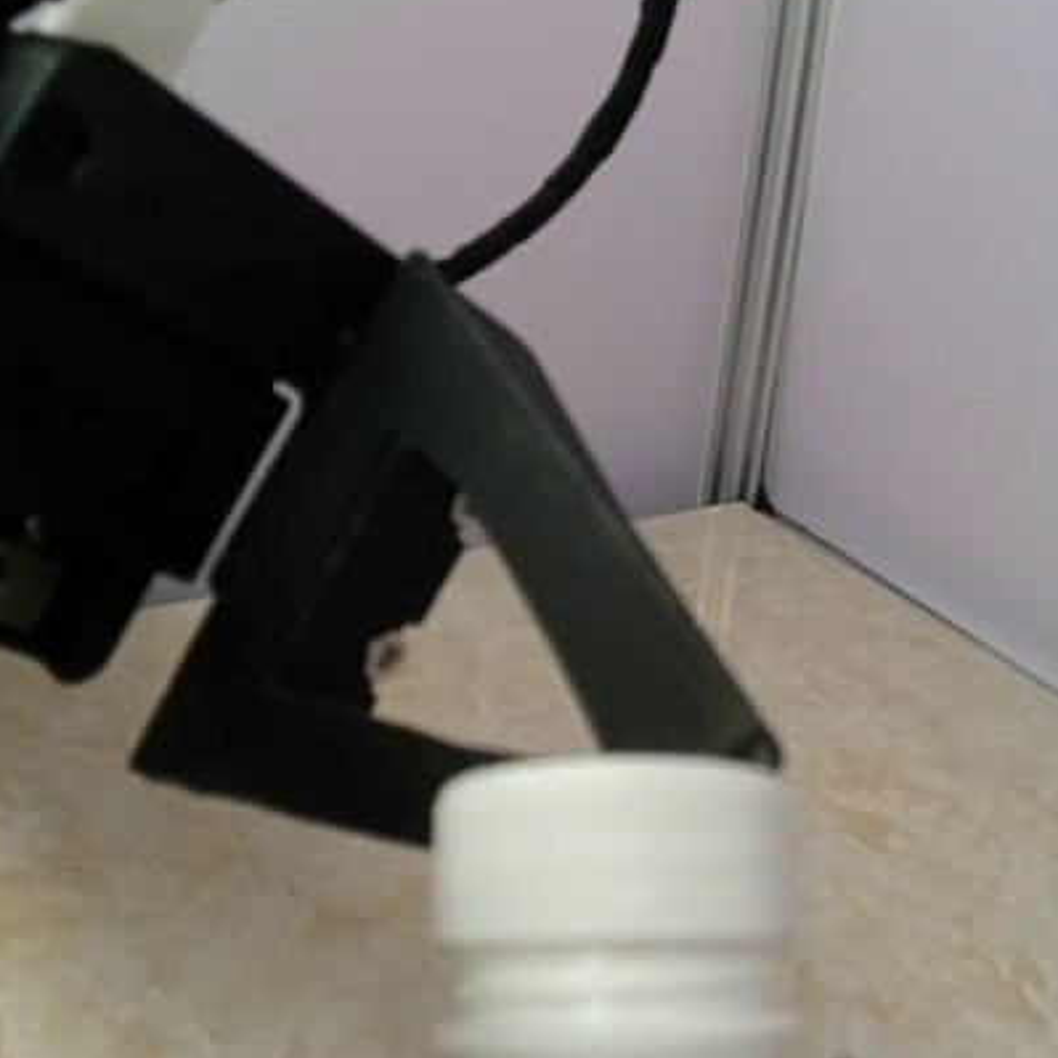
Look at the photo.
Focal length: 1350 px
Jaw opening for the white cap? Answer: About 12 millimeters.
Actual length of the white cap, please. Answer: close to 24 millimeters
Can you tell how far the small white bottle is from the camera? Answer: Estimated at 80 millimeters.
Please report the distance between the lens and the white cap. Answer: Roughly 82 millimeters from the viewpoint.
